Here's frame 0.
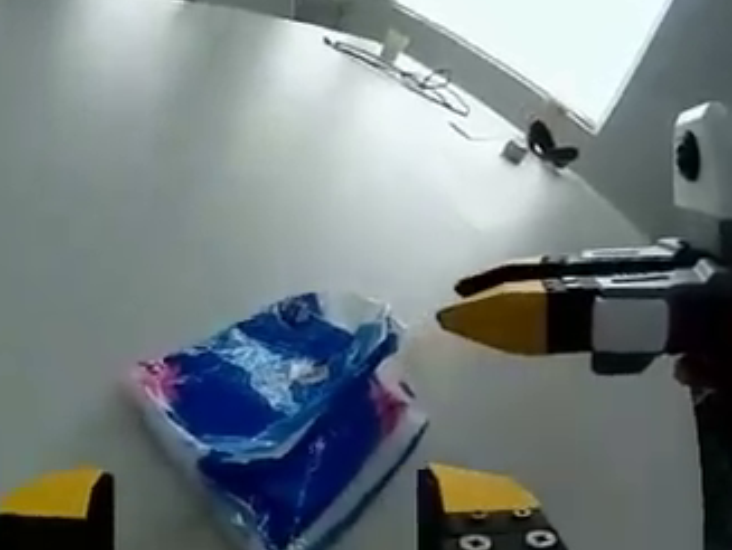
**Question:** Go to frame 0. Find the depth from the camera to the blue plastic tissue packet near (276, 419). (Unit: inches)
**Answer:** about 7.1 in

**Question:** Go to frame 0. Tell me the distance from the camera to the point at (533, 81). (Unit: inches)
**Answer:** about 73.8 in

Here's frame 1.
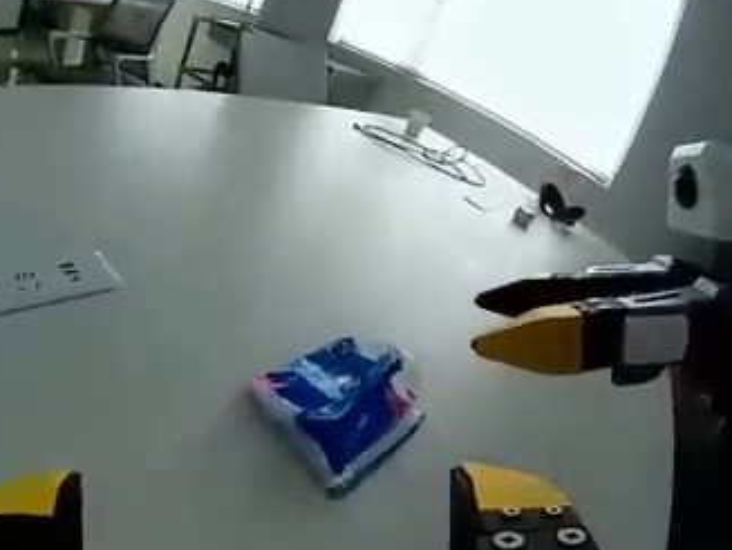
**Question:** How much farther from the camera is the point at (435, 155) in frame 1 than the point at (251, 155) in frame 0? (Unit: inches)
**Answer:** 38.9 in

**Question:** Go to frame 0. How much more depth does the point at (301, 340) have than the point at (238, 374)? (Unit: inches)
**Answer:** about 1.3 in

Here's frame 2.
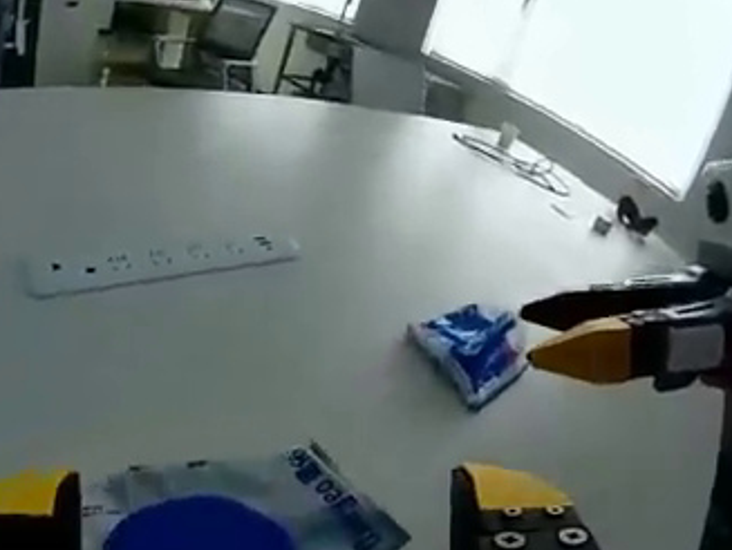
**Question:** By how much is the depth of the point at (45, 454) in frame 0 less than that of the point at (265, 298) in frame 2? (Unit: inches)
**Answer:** 11.9 in

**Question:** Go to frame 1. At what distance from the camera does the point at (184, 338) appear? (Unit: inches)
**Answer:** about 13.9 in

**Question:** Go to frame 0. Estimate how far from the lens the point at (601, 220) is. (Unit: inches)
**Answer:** about 42.2 in

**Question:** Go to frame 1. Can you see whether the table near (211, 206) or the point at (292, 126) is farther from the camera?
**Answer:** the point at (292, 126)

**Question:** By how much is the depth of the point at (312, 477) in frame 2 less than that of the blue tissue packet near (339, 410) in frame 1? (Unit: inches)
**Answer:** 2.0 in

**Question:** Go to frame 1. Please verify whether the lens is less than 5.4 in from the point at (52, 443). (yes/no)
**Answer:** no

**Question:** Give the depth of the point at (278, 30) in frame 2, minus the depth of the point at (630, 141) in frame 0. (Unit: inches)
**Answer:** 63.7 in

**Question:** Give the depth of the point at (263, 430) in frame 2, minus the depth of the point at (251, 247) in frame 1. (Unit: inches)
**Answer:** -7.7 in

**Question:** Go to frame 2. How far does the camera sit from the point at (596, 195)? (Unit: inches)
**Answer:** about 64.9 in

